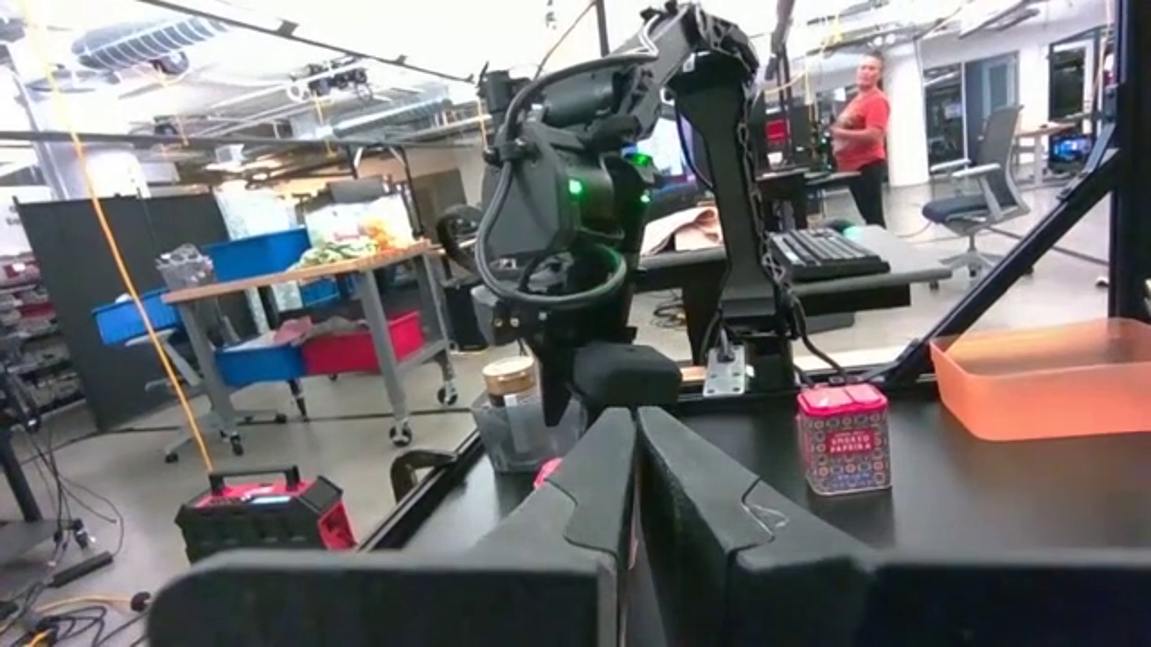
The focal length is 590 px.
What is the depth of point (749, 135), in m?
0.601
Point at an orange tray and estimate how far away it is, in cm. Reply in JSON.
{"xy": [1049, 383], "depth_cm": 50.5}
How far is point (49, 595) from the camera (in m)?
2.274
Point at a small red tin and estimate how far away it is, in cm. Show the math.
Pixel: (840, 421)
Endpoints: (840, 387), (848, 493)
Apparent size = √((848 - 840)² + (493 - 387)²) = 106 px
True size ≈ 9.0 cm
Depth = focal length × true size / apparent size = 590 × 9.0 / 106 = 50.1 cm
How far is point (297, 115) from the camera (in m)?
5.067
